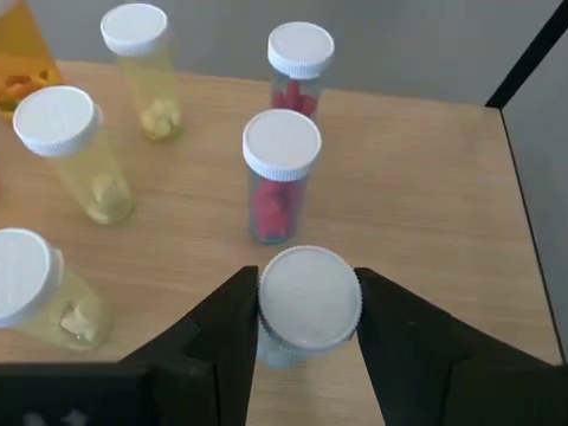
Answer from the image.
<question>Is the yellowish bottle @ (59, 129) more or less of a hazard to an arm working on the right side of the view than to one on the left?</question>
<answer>less</answer>
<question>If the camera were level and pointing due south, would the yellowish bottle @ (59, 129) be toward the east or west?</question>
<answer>east</answer>
